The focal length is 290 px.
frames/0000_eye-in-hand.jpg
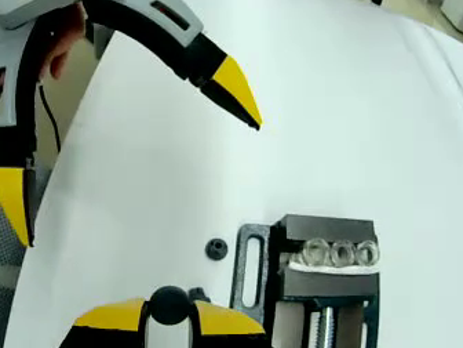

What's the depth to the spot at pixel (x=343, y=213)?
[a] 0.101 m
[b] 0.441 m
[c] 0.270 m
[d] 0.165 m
c

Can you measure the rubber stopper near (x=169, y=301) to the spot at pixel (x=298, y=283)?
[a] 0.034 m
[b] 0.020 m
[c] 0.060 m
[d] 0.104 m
d

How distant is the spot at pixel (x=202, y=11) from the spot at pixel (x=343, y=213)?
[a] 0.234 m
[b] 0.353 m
b

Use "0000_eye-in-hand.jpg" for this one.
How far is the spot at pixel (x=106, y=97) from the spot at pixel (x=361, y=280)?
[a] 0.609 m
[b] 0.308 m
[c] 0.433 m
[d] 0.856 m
b

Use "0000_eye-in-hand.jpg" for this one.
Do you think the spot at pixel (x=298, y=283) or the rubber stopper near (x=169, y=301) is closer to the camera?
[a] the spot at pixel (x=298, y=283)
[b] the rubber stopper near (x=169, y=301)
b

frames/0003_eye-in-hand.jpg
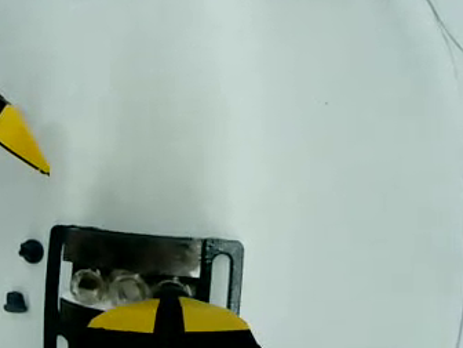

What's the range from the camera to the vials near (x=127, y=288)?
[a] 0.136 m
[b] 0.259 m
a

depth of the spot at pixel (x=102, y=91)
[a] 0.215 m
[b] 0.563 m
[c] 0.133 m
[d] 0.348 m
a

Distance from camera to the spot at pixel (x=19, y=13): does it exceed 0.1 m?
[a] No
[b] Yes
b

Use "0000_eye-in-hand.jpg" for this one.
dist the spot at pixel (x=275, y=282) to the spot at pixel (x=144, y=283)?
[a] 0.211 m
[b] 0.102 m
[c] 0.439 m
b

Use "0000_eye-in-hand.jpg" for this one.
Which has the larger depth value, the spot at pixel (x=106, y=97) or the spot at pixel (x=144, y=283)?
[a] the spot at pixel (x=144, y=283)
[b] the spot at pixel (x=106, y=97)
b

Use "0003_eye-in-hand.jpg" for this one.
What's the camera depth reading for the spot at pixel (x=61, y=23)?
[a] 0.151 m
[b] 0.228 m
b

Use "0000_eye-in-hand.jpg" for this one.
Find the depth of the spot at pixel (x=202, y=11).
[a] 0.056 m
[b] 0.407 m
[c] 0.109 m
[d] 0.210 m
b

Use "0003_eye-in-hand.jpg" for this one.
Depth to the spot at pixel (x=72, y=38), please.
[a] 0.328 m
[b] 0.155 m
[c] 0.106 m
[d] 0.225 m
d

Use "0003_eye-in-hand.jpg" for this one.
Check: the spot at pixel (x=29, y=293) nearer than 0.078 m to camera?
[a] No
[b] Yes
a

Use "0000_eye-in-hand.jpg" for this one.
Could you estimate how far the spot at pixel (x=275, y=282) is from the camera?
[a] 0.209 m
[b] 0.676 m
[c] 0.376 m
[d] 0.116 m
a

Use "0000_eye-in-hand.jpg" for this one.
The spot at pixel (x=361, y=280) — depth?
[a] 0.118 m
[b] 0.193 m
b

